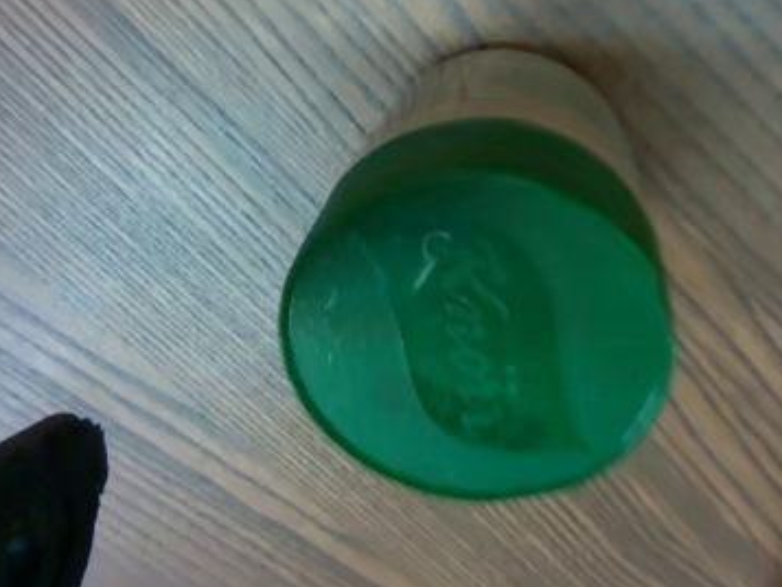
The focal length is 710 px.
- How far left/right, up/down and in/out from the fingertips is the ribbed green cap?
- To get to the ribbed green cap: 2 mm to the right, 7 mm up and 22 mm forward.
